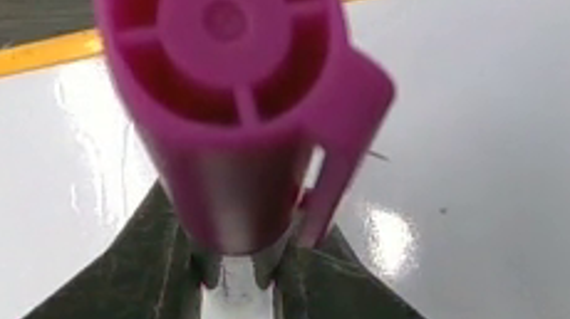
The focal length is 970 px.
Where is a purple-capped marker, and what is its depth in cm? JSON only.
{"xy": [239, 70], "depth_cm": 5.3}
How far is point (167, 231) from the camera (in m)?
0.118
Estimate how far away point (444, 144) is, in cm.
18.2
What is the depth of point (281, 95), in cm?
5.6
